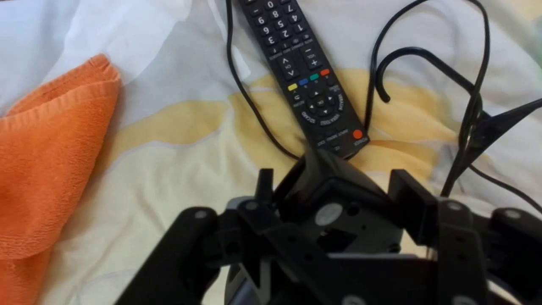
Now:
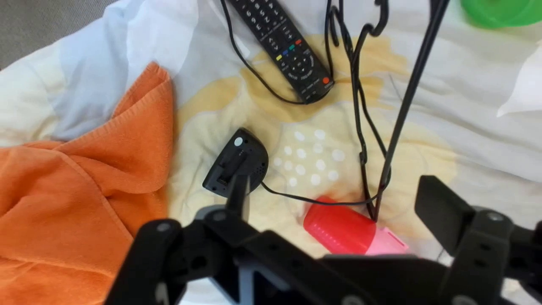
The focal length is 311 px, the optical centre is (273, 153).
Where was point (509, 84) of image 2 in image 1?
out of view
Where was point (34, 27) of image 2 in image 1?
hidden
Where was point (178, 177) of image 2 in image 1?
[79, 243]
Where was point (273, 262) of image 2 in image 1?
on the gripper
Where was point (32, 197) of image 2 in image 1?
out of view
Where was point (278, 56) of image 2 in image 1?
[292, 86]
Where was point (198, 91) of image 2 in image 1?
[158, 110]
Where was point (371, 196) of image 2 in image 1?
out of view
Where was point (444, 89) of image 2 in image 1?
[526, 185]
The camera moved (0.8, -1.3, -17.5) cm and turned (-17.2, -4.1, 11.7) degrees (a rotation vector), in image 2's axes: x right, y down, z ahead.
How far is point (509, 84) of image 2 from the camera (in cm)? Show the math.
Same point in image 1: out of view, so can't triangulate
Depth ≈ 42.4 cm
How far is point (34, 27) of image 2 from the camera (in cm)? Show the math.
Same point in image 1: hidden, so can't triangulate
Depth ≈ 108.7 cm
